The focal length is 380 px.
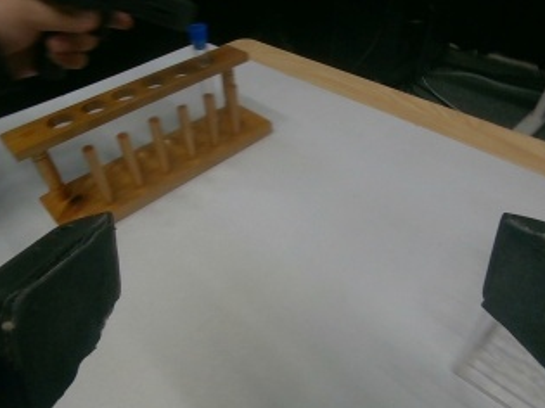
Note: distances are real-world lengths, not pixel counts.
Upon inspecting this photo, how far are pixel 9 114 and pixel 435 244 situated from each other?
55.4cm

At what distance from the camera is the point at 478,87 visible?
5.810 feet

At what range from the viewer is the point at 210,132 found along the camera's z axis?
14.99 inches

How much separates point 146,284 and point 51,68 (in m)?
0.20

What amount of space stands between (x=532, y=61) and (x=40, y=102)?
84.62 inches

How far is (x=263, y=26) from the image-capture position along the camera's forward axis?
1.59m

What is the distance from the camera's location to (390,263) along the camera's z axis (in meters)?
0.30

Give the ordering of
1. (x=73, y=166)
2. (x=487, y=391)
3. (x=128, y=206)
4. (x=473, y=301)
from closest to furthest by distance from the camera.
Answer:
(x=487, y=391)
(x=473, y=301)
(x=128, y=206)
(x=73, y=166)

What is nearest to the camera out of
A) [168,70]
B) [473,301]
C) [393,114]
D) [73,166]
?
[473,301]

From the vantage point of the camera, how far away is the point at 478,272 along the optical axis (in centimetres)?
29.2

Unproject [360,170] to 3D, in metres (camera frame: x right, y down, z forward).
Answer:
(0.089, -0.034, 0.383)

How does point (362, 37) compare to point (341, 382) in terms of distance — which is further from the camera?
point (362, 37)

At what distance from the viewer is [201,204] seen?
1.157 feet

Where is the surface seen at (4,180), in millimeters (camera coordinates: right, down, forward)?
(-281, -24, 384)

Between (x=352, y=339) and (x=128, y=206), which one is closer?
(x=352, y=339)

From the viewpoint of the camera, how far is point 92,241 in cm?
7.4

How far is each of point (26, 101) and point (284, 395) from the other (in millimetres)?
534

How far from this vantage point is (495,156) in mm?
428

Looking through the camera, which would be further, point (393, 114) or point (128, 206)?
point (393, 114)

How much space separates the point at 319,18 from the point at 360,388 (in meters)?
1.57

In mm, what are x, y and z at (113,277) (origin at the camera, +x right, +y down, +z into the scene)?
(-35, 16, 81)

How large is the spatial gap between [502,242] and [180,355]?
219mm

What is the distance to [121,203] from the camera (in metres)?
0.33
